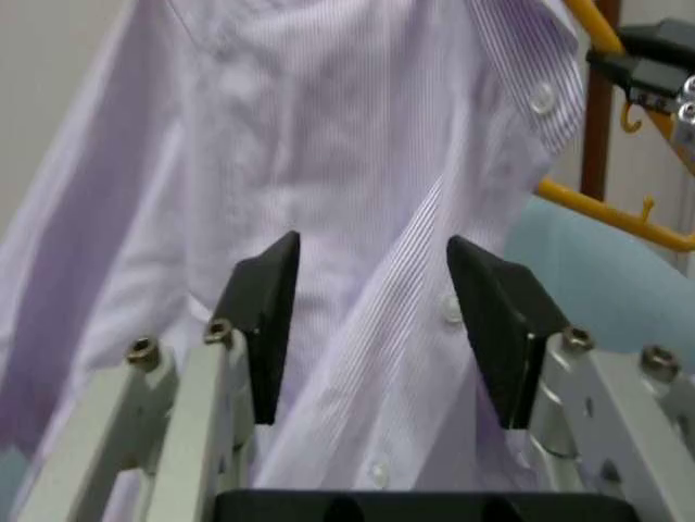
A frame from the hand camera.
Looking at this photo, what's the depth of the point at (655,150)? From the lens, the point at (655,150) is about 0.892 metres away.
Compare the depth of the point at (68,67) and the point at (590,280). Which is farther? For the point at (68,67) versus the point at (590,280), the deeper object is the point at (590,280).
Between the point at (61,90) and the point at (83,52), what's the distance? Between the point at (61,90) and the point at (83,52), the distance is 0.055 metres.
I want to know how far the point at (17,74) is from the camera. By my estimate, the point at (17,74) is 0.504 metres from the camera.
